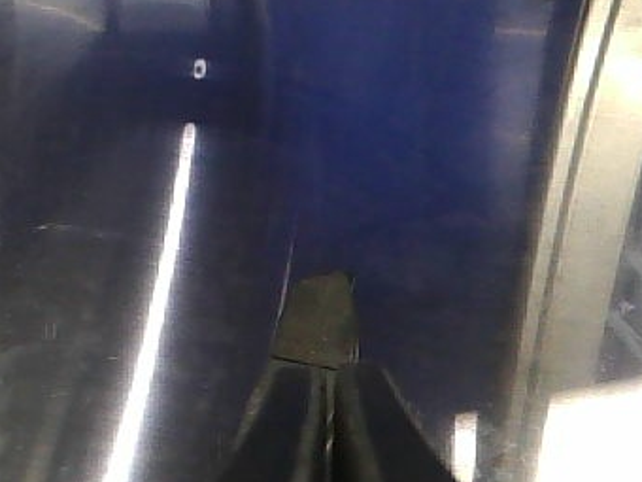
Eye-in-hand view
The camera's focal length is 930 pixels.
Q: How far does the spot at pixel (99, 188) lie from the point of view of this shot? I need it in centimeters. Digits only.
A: 45.6
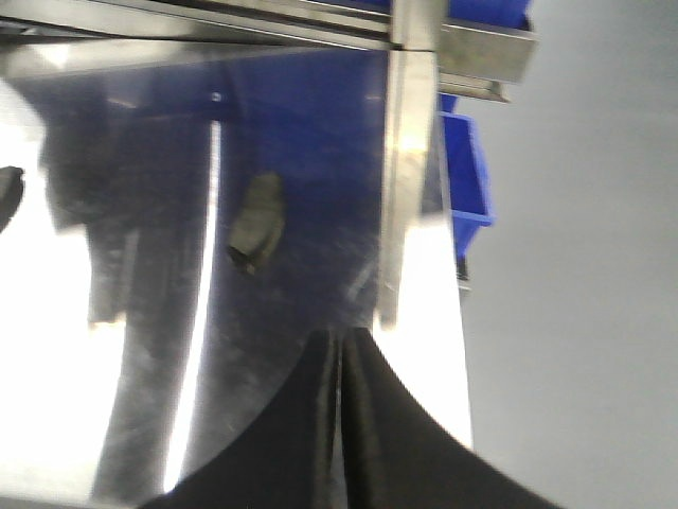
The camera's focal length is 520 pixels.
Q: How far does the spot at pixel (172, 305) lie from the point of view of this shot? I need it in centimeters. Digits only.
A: 40.0
